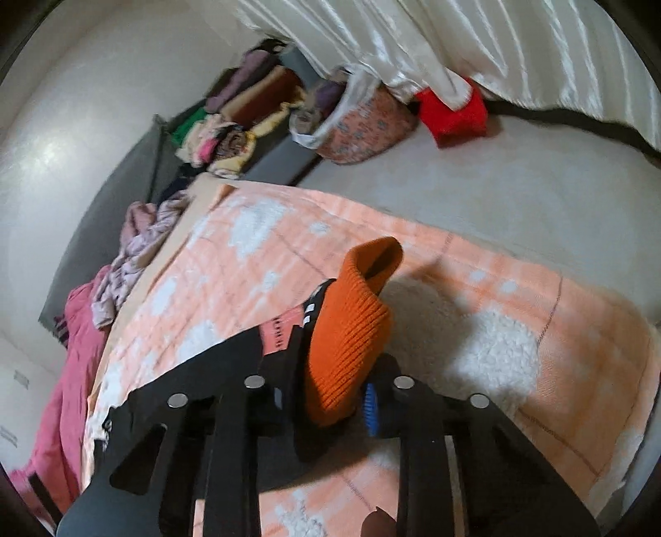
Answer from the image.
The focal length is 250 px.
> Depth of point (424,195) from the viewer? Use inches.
Around 34.0 in.
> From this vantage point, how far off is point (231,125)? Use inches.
Around 49.8 in.
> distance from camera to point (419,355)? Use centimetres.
Around 11.2 cm.
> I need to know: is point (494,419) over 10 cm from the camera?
No.
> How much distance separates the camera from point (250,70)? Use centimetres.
Around 117.9 cm.
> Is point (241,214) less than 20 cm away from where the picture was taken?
No.
